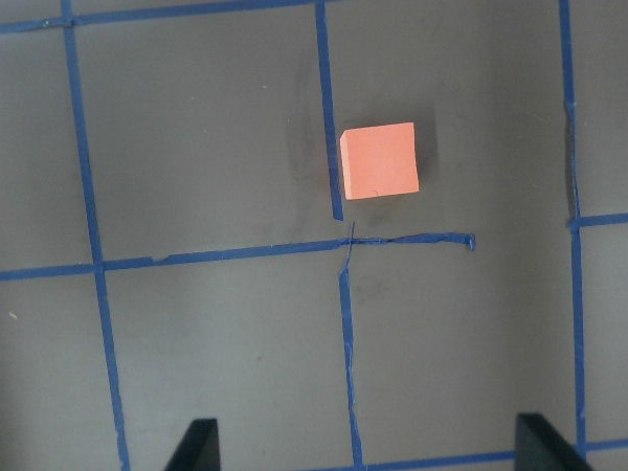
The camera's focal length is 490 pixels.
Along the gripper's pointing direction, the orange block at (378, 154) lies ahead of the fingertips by 0.279m.
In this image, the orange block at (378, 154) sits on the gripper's right.
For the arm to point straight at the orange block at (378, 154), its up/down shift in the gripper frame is 0.116m up.
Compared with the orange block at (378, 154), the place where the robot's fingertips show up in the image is lower.
